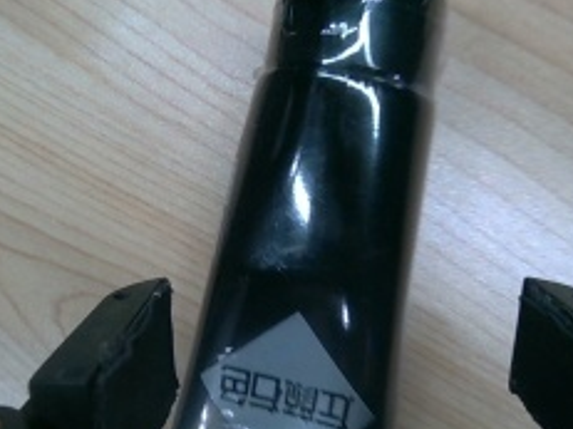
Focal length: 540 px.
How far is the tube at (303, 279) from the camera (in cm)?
10.5
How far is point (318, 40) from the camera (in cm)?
10.3
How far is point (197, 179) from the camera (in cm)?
14.3
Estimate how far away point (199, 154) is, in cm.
14.3
